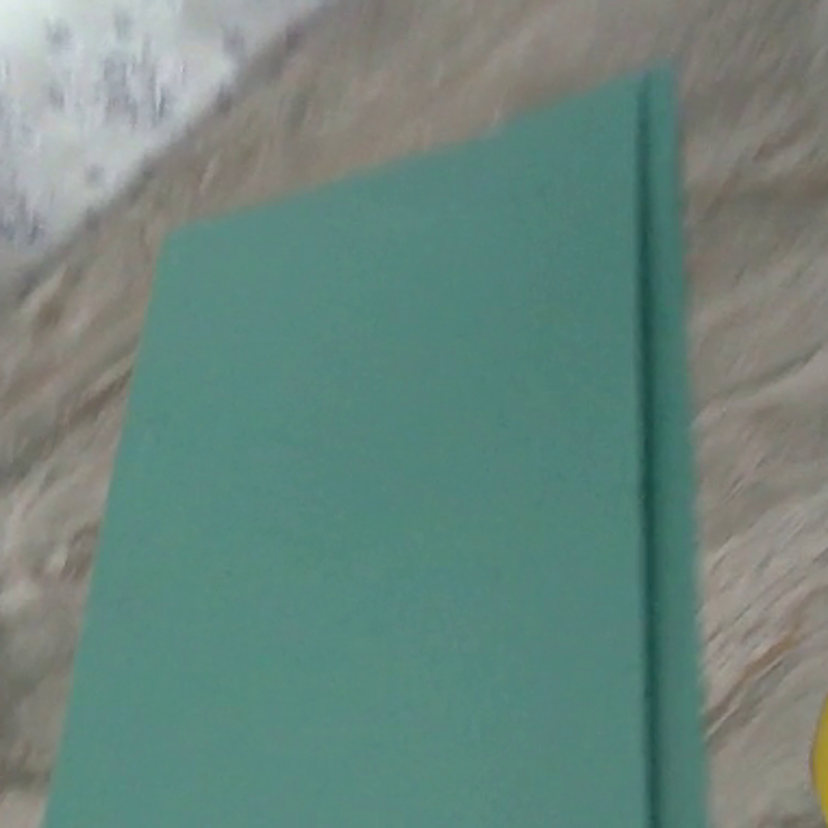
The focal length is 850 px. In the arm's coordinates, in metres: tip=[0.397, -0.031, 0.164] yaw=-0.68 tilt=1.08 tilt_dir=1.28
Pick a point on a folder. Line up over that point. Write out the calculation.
Folder: pixel (409, 542)
Going straight down, the gripper lands at: (769, 804)
Gap right in the image ≈ -0.093 m
Gap up in the image ≈ 0.084 m
Image right, in the arm's axes = (cos(yaw), sin(yaw)) = (cos(-0.68), sin(-0.68)) = (0.778, -0.629)
Image up, in the arm's axes = (-sin(yaw), cos(yaw)) = (0.629, 0.778)
Move = gap right * image right + gap up * image up = -0.093 * (0.778, -0.629) + 0.084 * (0.629, 0.778) = (-0.020, 0.124) m
Target = tip + move = (0.397, -0.031) + (-0.020, 0.124) = (0.377, 0.093) m
Distance to move = sqrt((-0.020)^2 + 0.124^2) = 0.126 m
Lined up already (within 0.02 m)? 0.126 >= 0.02, so no
